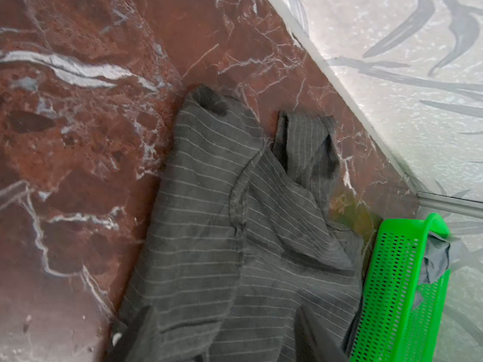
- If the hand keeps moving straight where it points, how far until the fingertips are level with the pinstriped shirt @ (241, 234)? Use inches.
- 8.1 inches
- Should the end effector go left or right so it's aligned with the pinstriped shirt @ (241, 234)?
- right
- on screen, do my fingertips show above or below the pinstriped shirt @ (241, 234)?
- below
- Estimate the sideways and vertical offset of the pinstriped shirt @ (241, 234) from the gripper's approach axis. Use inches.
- right by 0.8 inches; down by 5.6 inches
